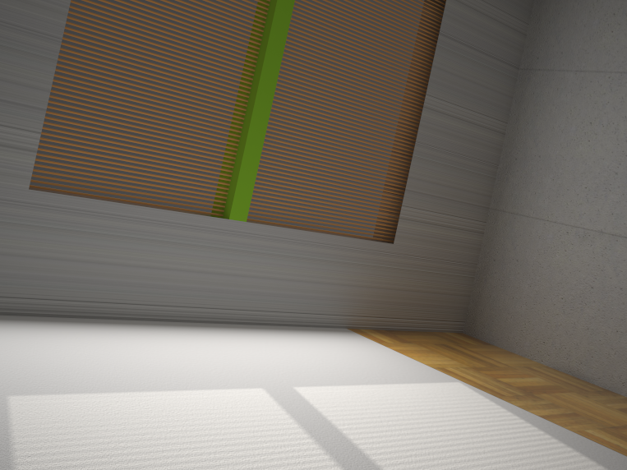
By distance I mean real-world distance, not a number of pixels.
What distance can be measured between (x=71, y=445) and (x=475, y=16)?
4.51m

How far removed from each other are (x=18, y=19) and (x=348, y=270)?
283 centimetres

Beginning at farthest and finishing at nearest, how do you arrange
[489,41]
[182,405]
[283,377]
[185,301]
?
[489,41] → [185,301] → [283,377] → [182,405]

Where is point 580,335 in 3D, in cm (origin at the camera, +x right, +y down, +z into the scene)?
(199, 74, 555)

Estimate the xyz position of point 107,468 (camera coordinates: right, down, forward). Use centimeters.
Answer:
(-66, 74, 239)

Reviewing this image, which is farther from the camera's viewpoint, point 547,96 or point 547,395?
point 547,96

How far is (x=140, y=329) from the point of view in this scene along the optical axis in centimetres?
413

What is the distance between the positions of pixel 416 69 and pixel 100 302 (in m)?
3.05

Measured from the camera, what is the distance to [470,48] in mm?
5697

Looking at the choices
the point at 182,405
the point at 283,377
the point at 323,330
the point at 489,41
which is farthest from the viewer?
the point at 489,41

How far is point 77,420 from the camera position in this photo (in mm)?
2711

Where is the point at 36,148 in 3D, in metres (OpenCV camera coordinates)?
(-1.43, -0.45, 3.71)

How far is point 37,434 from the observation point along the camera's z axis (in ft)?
8.27

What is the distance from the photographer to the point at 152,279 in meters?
4.31

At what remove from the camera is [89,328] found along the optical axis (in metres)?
3.92

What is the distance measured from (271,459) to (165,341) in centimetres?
142

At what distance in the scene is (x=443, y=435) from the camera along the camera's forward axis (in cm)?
350

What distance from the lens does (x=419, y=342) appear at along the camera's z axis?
218 inches

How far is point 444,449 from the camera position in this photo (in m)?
3.32

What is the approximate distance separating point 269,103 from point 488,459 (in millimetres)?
2446

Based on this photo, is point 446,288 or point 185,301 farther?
point 446,288

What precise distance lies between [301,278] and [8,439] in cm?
279

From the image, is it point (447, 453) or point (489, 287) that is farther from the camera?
point (489, 287)
